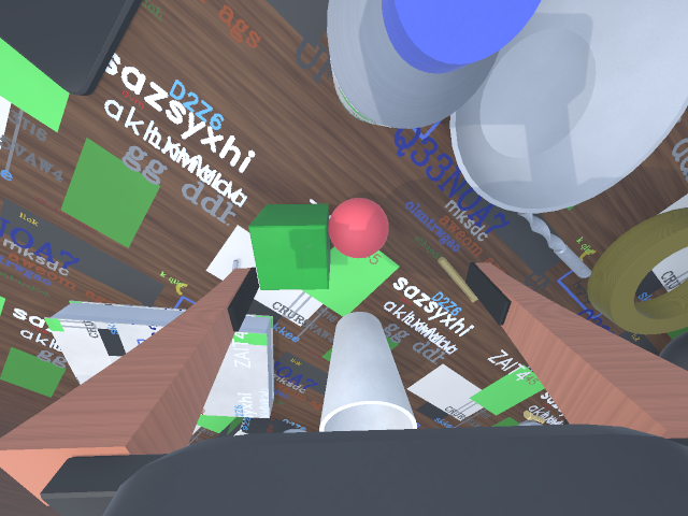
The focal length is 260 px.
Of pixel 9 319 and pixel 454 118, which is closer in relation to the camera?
pixel 454 118

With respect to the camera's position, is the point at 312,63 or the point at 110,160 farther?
the point at 110,160

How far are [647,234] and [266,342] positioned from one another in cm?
32.0

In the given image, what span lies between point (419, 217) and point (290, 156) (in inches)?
4.22

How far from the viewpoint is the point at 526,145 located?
180 millimetres

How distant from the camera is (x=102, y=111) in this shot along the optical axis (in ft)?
0.56

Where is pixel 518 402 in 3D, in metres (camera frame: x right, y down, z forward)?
(0.213, 0.176, 0.321)

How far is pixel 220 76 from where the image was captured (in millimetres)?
163

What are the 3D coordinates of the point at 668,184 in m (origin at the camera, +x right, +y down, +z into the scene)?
(0.244, -0.055, 0.198)

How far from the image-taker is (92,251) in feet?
0.71

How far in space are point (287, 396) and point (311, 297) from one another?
0.15 metres

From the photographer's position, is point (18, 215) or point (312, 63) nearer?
point (312, 63)

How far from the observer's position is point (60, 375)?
0.29 m

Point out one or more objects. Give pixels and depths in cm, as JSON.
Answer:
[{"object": "hex key", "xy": [457, 278], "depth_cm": 22.8}, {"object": "book", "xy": [129, 325], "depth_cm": 22.3}, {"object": "bowl", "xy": [574, 102], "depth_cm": 16.9}, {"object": "cup", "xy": [363, 381], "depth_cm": 17.5}, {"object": "bottle", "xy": [424, 46], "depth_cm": 5.3}, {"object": "ball", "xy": [358, 228], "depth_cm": 16.7}]

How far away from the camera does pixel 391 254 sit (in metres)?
0.22

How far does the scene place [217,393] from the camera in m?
0.27

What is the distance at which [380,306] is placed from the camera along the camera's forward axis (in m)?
0.25

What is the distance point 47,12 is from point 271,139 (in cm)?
12.6
